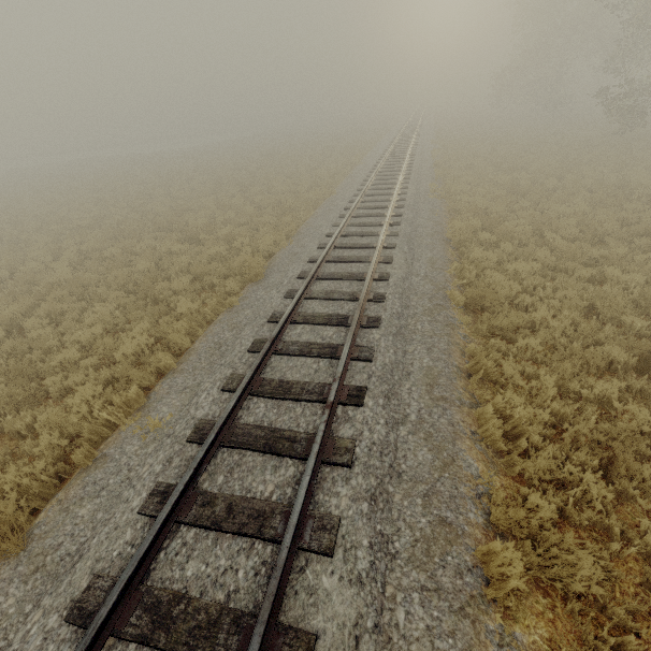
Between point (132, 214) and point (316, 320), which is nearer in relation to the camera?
point (316, 320)

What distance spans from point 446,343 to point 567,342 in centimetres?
253

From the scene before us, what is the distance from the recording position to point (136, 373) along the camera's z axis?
6.98 m

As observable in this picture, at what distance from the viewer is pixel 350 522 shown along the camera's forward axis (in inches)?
156

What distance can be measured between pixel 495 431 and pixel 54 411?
7725 mm

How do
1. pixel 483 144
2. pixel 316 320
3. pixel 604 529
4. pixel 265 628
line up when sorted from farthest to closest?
pixel 483 144, pixel 316 320, pixel 604 529, pixel 265 628

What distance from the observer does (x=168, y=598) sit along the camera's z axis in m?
3.48

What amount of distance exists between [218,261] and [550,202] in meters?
13.0

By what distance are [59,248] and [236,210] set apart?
7.80m

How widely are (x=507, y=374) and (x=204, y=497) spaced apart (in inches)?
208

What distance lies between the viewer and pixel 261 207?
1787cm

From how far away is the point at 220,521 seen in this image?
407 cm

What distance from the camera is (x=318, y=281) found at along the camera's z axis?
30.1 ft

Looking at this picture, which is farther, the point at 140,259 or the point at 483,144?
the point at 483,144

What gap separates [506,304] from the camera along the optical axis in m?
8.09

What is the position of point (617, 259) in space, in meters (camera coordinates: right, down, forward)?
(7.65, -1.73, 8.96)

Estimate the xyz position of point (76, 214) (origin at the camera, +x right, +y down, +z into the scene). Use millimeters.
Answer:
(-14098, -6309, 19594)

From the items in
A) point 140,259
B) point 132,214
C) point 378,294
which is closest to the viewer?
point 378,294

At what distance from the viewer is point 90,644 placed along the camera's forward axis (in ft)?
10.3

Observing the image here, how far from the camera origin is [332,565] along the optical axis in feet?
11.9

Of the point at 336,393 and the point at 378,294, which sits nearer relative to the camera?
the point at 336,393

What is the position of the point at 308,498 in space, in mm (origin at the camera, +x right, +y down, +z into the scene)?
(-200, 2105, 4173)
